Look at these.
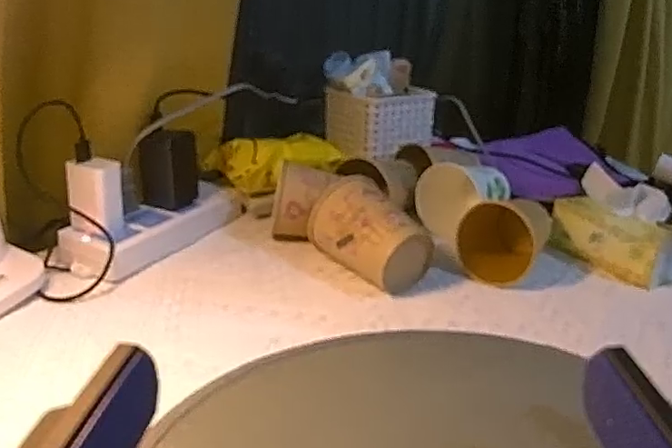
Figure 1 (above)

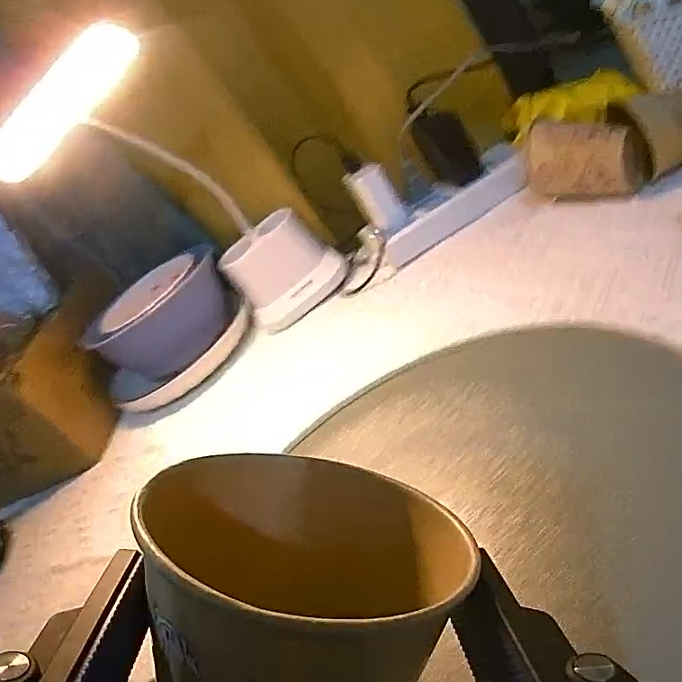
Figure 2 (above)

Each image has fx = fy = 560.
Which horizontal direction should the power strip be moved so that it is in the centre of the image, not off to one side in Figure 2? left
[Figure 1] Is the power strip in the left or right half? left
